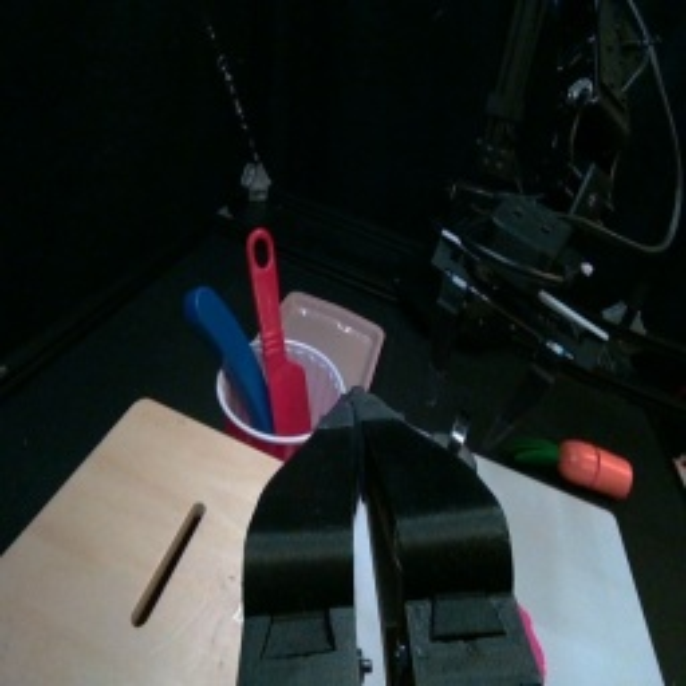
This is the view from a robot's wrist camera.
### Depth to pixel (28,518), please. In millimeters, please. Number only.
337

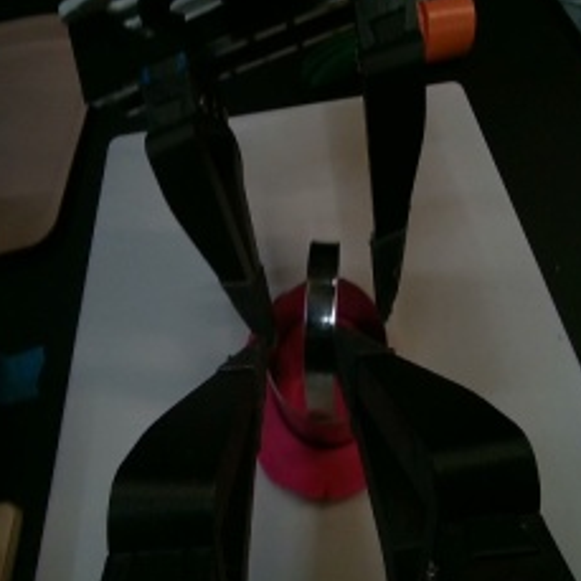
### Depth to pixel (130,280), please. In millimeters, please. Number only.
256

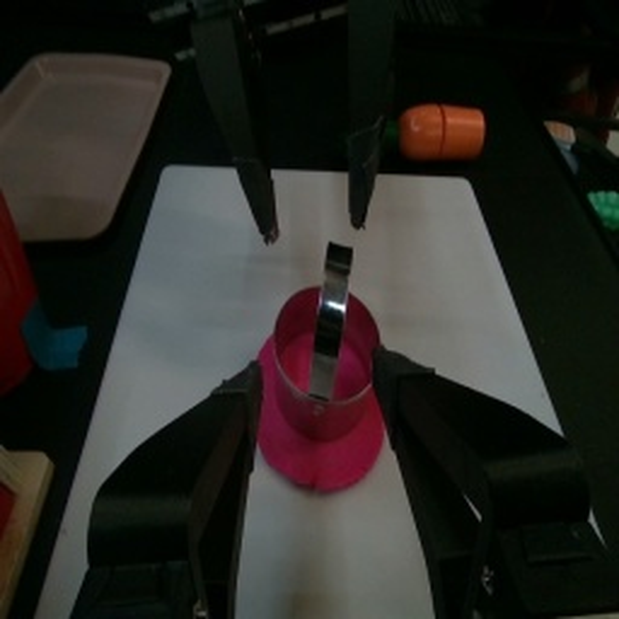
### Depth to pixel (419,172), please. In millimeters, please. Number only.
364

